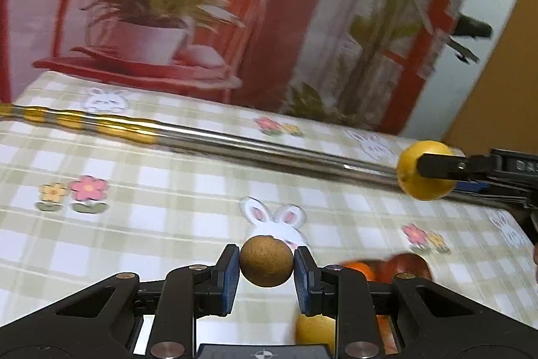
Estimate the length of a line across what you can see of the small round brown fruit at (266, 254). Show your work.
True size ≈ 2.2 cm
Opposite edges: (266, 235), (266, 287)
Apparent size = 287 − 235 = 52 px
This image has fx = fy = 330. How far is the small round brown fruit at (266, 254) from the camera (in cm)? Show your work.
Depth = focal length × true size / apparent size = 330 × 2.2 / 52 = 14.0 cm
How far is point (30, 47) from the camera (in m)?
0.525
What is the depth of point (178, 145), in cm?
39.6
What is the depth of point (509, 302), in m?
0.332
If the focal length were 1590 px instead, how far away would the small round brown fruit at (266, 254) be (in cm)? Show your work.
Depth = focal length × true size / apparent size = 1590 × 2.2 / 52 = 67.3 cm
